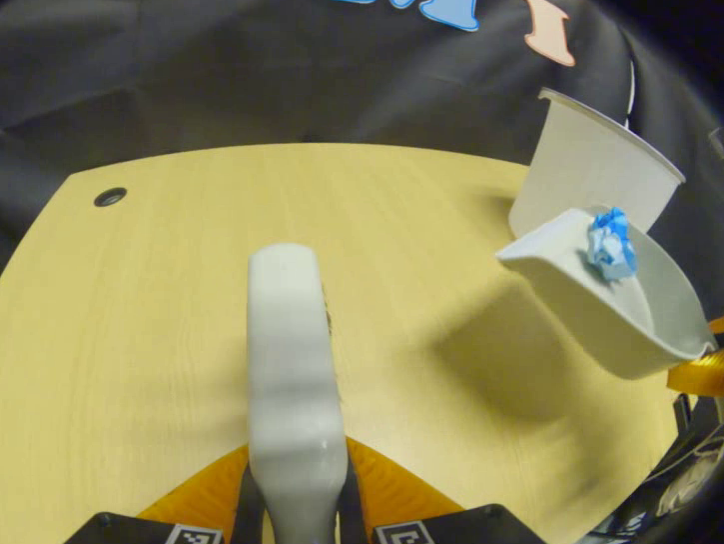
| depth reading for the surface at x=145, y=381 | 19.9cm |
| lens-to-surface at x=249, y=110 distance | 47.7cm |
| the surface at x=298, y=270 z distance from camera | 14.5cm |
